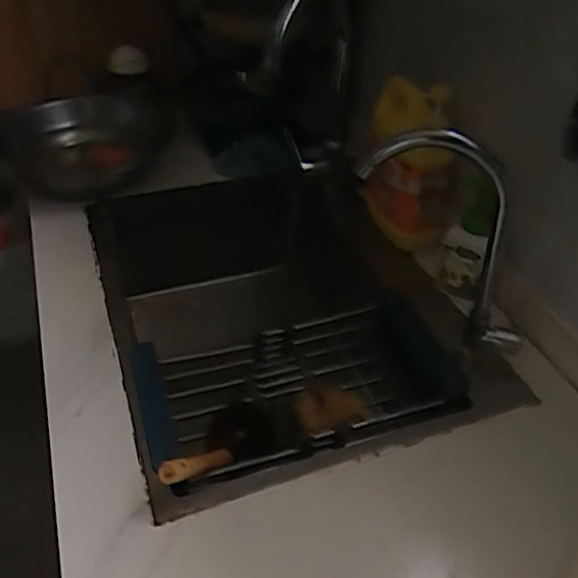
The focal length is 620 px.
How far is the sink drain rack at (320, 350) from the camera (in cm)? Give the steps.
Endpoints: (143, 426), (454, 356)
True span ~ 39.3 cm
Span in pixels = sqrt((454 - 143)**2 + (426 - 356)**2) = 319 px
Depth = focal length * true span / span in pixels = 620 * 39.3 / 319 = 76.4 cm
